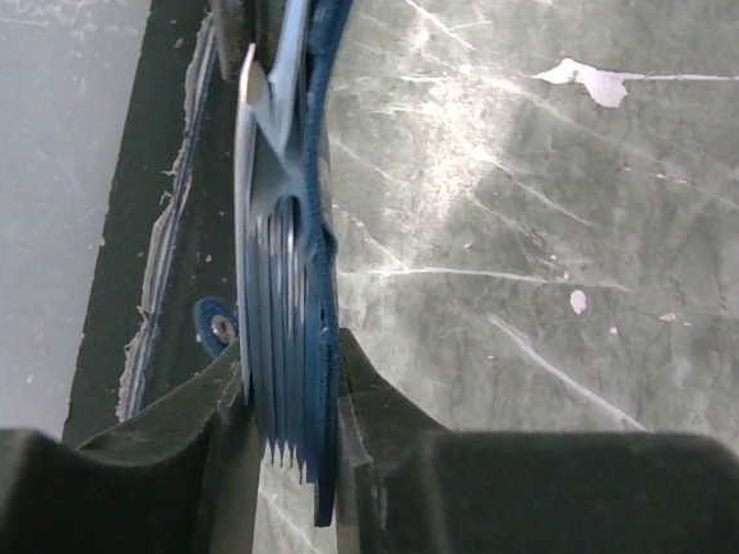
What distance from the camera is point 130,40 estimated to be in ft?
1.054

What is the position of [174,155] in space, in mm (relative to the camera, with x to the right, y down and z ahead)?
(-107, -67, 294)

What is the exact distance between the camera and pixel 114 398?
0.297 m

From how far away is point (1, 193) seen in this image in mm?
365

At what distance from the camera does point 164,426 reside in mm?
78

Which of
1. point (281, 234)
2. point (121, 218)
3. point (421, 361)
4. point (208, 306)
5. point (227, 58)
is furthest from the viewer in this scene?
point (121, 218)

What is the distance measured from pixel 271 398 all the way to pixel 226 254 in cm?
18.5

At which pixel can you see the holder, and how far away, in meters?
[285, 275], 0.090 meters

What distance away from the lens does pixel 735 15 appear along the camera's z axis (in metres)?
0.198

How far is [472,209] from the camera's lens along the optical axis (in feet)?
0.753

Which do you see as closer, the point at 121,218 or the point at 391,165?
the point at 391,165

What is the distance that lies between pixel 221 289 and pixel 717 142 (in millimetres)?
215

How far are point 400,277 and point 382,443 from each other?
0.549ft

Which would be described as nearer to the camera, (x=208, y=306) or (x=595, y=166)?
(x=595, y=166)

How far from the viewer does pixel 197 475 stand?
0.072m

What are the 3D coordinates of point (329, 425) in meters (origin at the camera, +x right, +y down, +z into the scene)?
(-0.008, 0.028, 0.104)

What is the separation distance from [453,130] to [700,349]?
0.121 meters

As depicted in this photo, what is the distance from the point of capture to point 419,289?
0.773 feet
